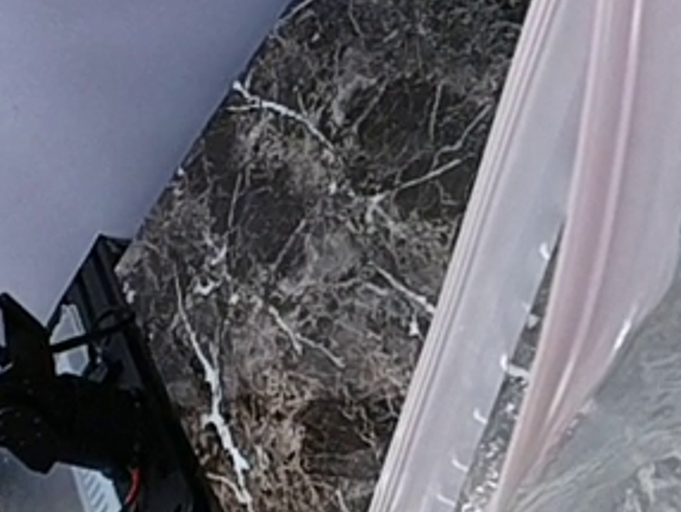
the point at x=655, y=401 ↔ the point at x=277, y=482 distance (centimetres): 23
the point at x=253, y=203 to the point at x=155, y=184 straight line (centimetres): 19
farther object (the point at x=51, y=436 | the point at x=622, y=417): point at x=51, y=436
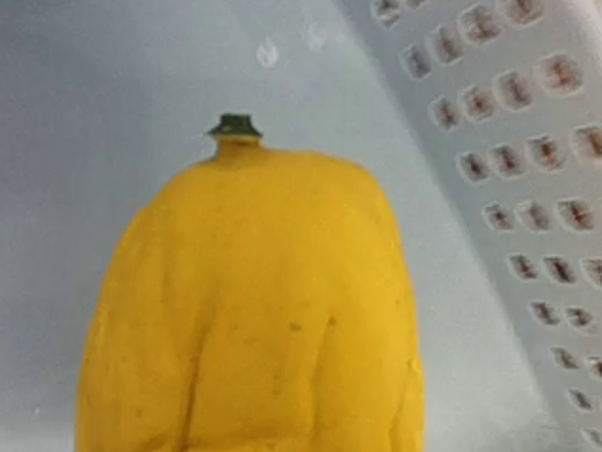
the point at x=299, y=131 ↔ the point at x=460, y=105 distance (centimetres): 4
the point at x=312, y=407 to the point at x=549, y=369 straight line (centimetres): 13
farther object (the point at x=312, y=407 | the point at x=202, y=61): point at x=202, y=61
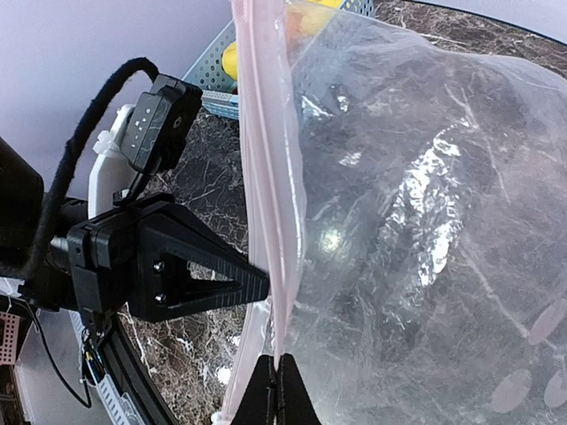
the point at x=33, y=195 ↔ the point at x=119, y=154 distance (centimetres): 7
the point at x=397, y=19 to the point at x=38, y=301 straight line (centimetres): 70
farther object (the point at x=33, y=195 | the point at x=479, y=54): point at x=479, y=54
